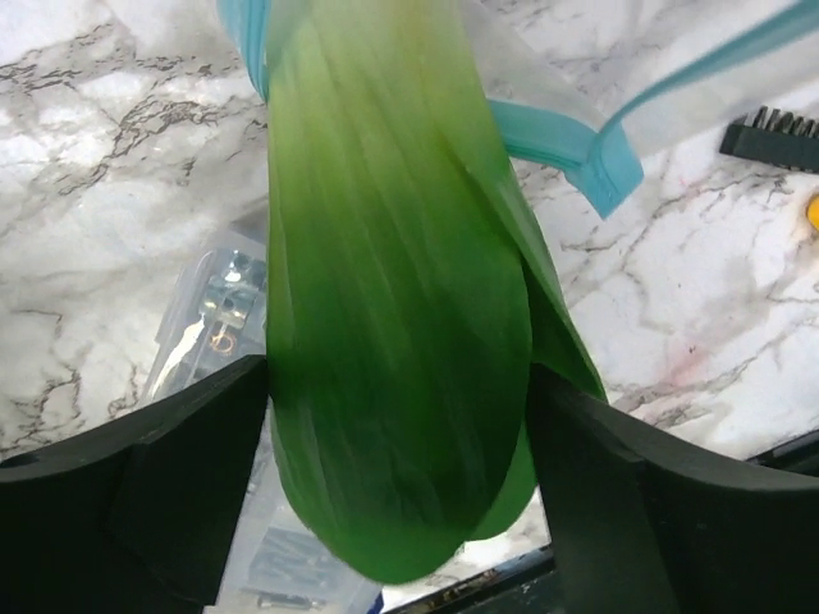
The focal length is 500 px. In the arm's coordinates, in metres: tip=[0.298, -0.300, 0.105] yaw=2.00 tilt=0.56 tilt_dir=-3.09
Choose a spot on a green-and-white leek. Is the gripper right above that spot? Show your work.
Green-and-white leek: pixel (397, 331)
Going straight down, the gripper lands at: (391, 376)
Gap right in the picture ≈ -0.003 m
Gap up in the picture ≈ 0.025 m
Picture right, in the arm's axes = (cos(yaw), sin(yaw)) = (cos(2.00), sin(2.00)) = (-0.416, 0.909)
Picture up, in the arm's axes = (-sin(yaw), cos(yaw)) = (-0.909, -0.416)
Move = gap right × picture right + gap up × picture up = -0.003 × (-0.416, 0.909) + 0.025 × (-0.909, -0.416) = (-0.021, -0.013) m
Target = tip + move = (0.298, -0.300) + (-0.021, -0.013) = (0.277, -0.313) m
Distance to move = √((-0.021)² + (-0.013)²) = 0.025 m
Lined up (within 0.02 m)? 0.025 ≥ 0.02, so no
